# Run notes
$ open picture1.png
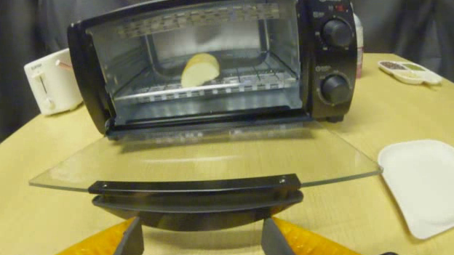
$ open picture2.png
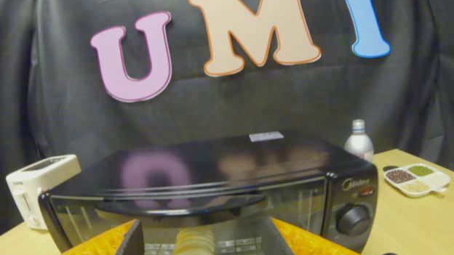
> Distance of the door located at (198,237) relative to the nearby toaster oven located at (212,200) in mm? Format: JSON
{"result_mm": 51}
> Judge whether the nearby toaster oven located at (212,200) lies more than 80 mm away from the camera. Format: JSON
{"result": true}
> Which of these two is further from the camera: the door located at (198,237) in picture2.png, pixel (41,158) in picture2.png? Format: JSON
{"result": "pixel (41,158) in picture2.png"}
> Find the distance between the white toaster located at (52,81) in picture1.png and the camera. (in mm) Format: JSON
{"result_mm": 444}
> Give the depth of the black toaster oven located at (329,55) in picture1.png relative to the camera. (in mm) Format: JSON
{"result_mm": 256}
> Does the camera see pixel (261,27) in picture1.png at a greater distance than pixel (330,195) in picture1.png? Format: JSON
{"result": true}
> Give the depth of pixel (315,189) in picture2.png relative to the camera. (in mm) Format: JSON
{"result_mm": 189}
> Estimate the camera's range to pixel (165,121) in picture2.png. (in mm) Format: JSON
{"result_mm": 730}
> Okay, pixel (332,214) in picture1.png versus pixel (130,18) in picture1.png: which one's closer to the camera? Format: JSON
{"result": "pixel (332,214) in picture1.png"}
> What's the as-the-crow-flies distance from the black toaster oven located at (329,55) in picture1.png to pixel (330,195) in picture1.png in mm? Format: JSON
{"result_mm": 181}
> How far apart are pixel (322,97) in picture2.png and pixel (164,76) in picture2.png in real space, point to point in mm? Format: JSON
{"result_mm": 488}
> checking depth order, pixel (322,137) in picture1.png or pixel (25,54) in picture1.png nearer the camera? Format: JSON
{"result": "pixel (322,137) in picture1.png"}
